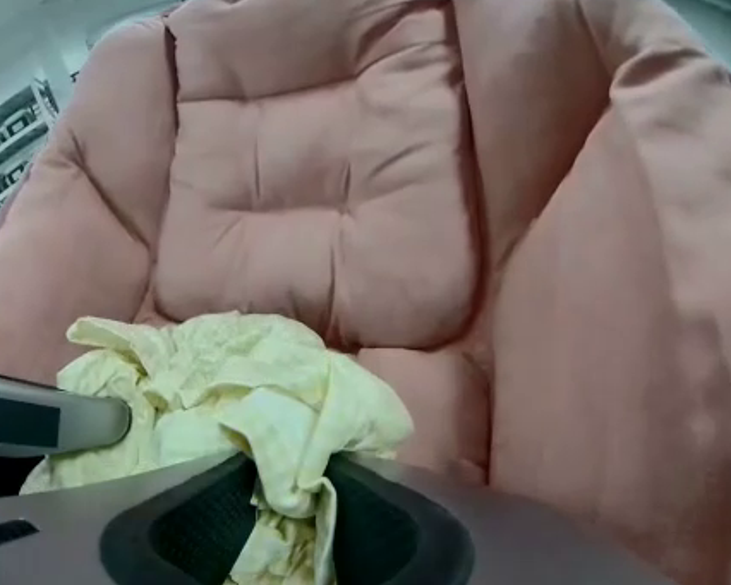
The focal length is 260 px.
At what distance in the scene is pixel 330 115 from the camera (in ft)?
0.781

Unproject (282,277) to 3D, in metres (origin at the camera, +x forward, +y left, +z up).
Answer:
(0.241, 0.079, 0.016)

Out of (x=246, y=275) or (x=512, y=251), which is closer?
(x=512, y=251)

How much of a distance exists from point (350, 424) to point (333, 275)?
0.523 ft

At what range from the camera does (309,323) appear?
24.6cm

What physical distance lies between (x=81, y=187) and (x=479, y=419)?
435mm

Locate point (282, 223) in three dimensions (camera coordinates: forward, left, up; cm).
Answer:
(25.6, 8.3, 7.2)

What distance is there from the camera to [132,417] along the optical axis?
0.097 meters

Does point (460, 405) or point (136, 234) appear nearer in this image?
point (460, 405)

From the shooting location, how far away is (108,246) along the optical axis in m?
0.196

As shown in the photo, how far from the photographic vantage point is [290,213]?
0.260 metres

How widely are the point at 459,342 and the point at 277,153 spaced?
24.7 cm

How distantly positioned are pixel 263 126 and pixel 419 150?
16.8 cm

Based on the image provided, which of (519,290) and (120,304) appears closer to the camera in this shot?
(519,290)

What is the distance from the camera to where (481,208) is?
0.679 feet

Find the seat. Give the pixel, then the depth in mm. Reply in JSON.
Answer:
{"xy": [440, 388], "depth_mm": 181}

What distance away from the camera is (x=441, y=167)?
20.8 centimetres

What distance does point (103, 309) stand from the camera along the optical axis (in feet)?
0.591
